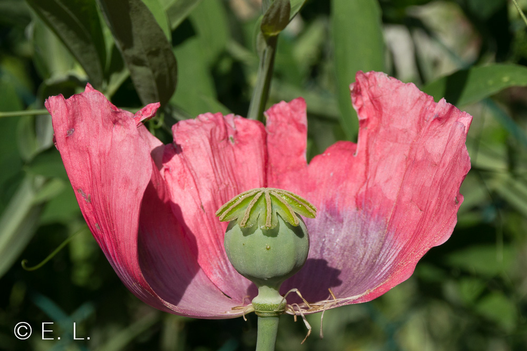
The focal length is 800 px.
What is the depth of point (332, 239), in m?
0.212
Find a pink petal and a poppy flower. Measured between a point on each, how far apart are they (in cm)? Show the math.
Pink petal: at (381, 191), depth ≈ 20.6 cm
Poppy flower: at (251, 154), depth ≈ 21.5 cm
Gap in the image plane ≈ 3.5 cm
Depth gap = 21.5 - 20.6 = 0.9 cm
Distance = √(gap in the image plane² + depth gap²) = √(3.5² + 0.9²) = 3.6 cm
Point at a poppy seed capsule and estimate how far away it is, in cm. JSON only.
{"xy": [266, 240], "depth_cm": 18.1}
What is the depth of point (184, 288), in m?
0.203
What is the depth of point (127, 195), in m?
0.184
